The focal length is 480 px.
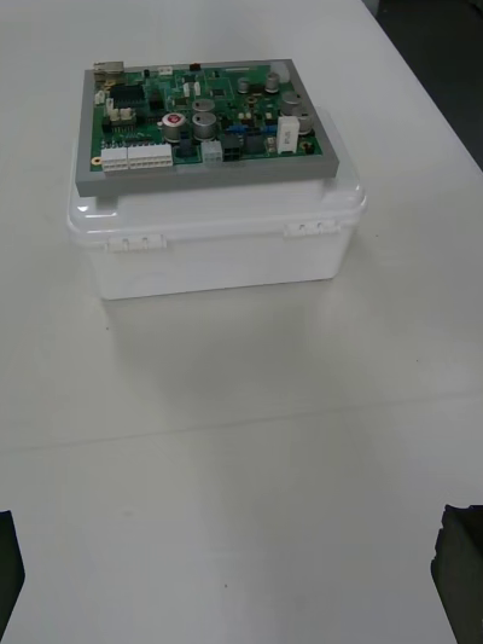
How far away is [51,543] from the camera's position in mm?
333

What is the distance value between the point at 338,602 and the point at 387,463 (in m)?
0.107

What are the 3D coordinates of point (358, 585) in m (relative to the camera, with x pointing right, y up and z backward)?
(0.080, -0.180, -0.326)

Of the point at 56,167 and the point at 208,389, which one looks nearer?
the point at 208,389

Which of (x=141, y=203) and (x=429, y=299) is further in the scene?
(x=429, y=299)

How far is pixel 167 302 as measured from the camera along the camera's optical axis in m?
0.459

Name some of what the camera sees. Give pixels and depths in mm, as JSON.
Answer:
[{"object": "board", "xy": [203, 126], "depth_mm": 348}]

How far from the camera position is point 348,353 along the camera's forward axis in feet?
1.425

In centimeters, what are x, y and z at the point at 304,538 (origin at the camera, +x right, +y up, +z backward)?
(4.5, -15.5, -34.2)

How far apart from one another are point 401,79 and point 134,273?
0.584 metres

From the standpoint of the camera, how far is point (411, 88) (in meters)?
0.721

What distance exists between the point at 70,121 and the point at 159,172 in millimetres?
377

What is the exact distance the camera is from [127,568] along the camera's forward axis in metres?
0.326

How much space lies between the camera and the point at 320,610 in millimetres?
317

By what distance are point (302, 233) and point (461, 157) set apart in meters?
0.365

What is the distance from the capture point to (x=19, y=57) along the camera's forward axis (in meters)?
0.725

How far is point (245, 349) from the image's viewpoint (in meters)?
0.432

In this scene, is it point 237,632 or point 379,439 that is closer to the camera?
point 237,632
